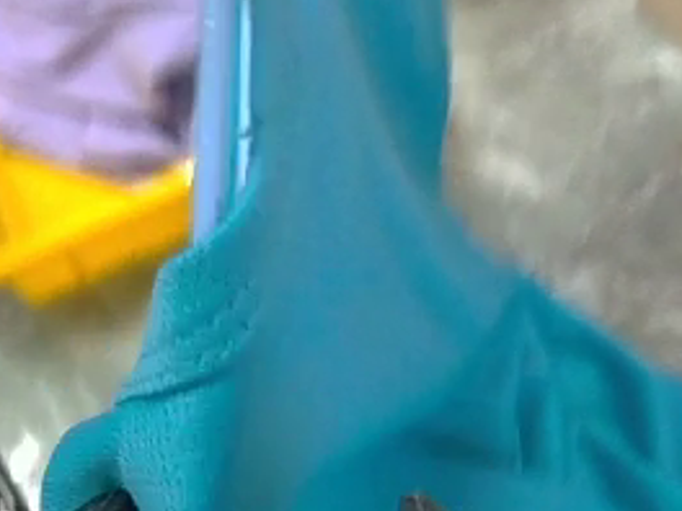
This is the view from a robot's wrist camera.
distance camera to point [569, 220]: 0.534 metres
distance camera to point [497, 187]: 0.549 metres
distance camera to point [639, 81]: 0.569 metres
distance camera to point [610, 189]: 0.540 metres
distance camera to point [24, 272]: 0.513 metres
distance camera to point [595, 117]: 0.562 metres
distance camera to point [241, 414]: 0.139 metres
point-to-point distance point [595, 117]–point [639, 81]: 0.033 metres
